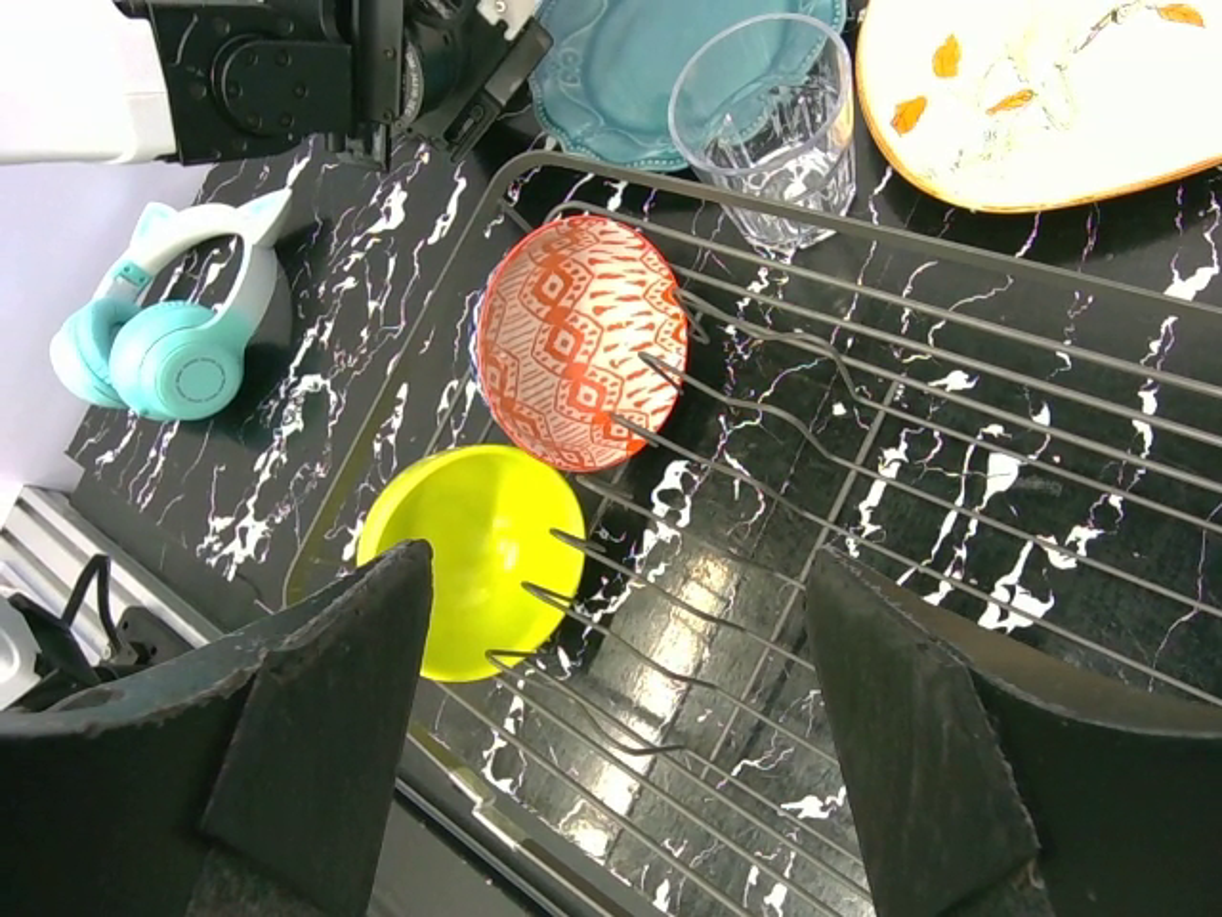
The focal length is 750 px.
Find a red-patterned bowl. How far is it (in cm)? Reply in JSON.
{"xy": [583, 300], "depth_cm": 38.8}
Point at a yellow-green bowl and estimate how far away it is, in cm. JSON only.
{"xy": [485, 505], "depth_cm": 36.5}
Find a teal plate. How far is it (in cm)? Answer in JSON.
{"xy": [608, 71], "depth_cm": 48.3}
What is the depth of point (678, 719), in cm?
37.3
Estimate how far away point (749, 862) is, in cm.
34.4
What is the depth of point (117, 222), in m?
0.636
